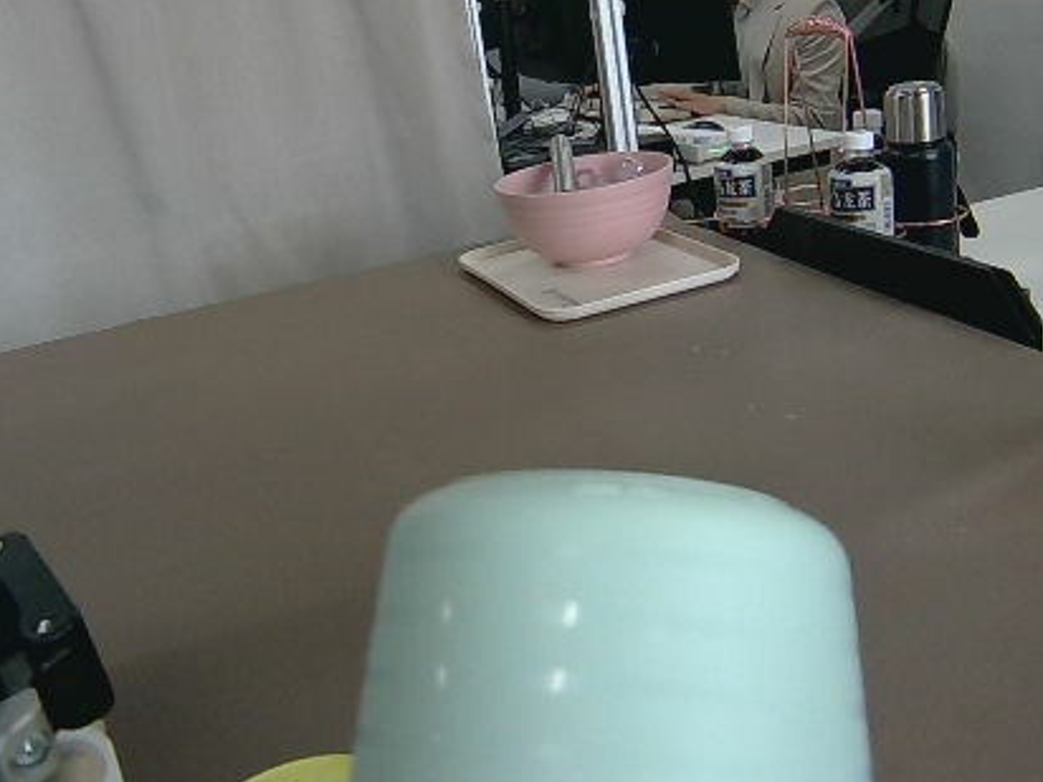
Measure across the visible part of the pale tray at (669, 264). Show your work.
True size ~ 25.7 cm
Opposite edges: (489, 284), (739, 264)
Size in the image = sqrt((739 - 489)**2 + (284 - 264)**2) = 251 px
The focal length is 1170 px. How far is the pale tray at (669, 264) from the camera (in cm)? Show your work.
Depth = focal length * true size / size in the image = 1170 * 25.7 / 251 = 119.8 cm
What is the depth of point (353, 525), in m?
0.770
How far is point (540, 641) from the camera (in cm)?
11.6
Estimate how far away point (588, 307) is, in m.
1.115
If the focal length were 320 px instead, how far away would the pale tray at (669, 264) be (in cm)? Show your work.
Depth = focal length * true size / size in the image = 320 * 25.7 / 251 = 32.8 cm
